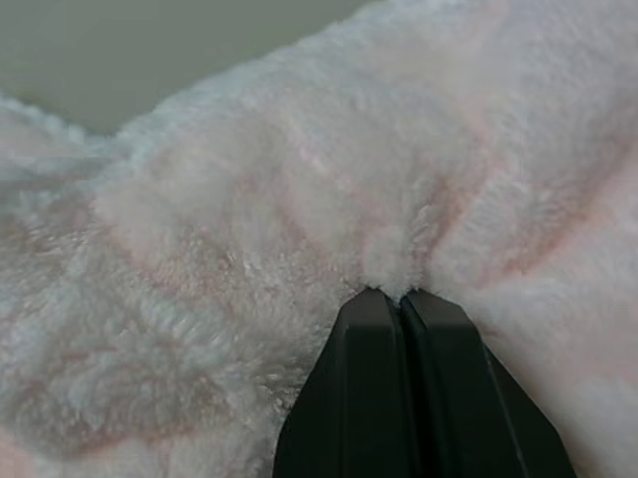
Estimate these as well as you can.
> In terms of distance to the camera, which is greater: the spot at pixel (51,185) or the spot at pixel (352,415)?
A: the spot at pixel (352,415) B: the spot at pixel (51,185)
B
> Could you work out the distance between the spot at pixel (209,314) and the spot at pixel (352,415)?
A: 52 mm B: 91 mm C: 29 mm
C
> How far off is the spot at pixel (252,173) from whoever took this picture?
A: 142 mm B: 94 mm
B
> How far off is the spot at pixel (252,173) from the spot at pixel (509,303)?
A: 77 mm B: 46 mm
B
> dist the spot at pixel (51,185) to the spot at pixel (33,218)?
8 mm
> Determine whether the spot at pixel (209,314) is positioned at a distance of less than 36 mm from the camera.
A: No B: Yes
A
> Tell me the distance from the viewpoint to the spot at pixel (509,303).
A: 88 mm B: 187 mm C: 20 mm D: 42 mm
A
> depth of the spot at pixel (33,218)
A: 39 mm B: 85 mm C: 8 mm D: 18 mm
B
